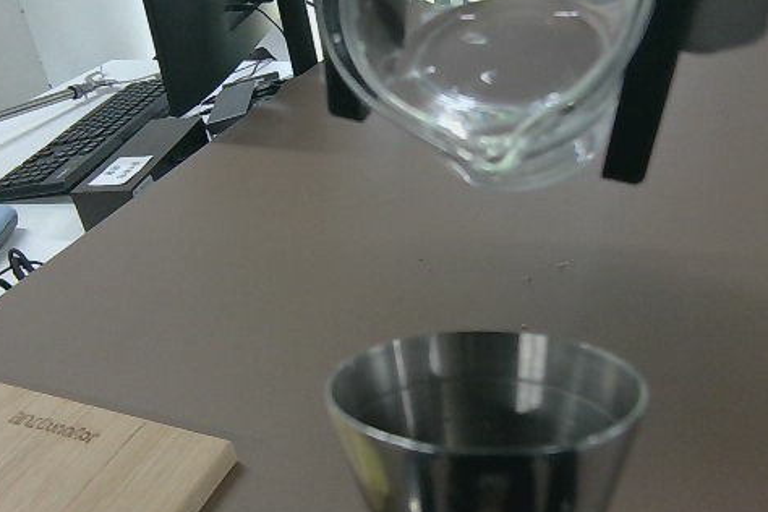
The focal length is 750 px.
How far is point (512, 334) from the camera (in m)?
0.140
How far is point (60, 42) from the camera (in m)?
2.223
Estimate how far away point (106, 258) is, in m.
0.687
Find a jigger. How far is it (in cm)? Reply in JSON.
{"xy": [462, 452], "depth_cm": 9.5}
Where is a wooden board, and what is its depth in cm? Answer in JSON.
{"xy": [46, 504], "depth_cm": 41.9}
